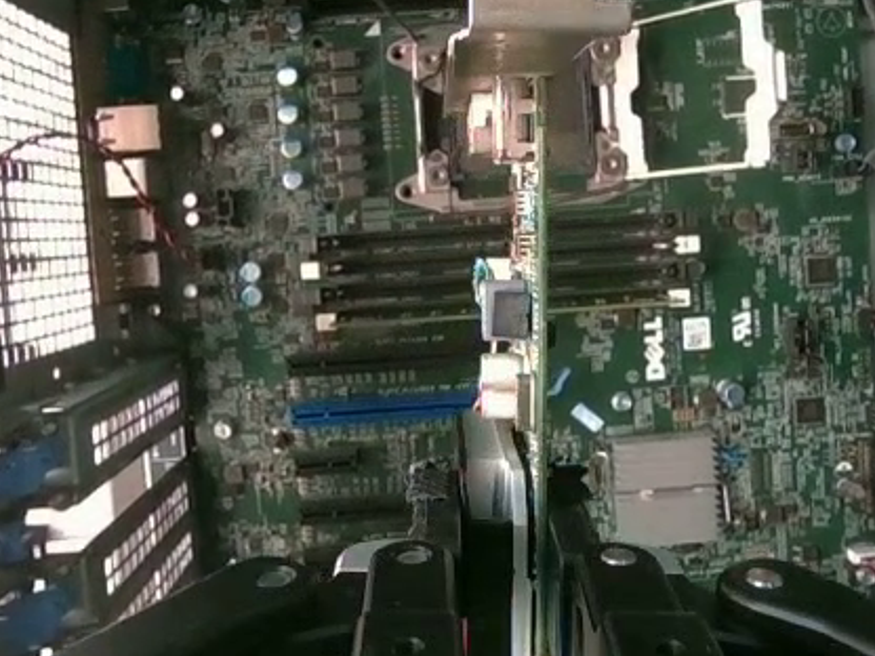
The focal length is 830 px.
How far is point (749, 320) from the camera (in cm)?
34.2
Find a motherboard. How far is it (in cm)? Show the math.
Position in the image: (343, 219)
Opposite edges: (186, 253), (865, 223)
Size in pixels = √((865 - 186)² + (253 - 223)²) = 680 px
Real size ≈ 27.9 cm
Depth = focal length · real size / size in pixels = 830 · 27.9 / 680 = 34.1 cm
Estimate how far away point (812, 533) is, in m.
0.34
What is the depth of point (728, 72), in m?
0.34
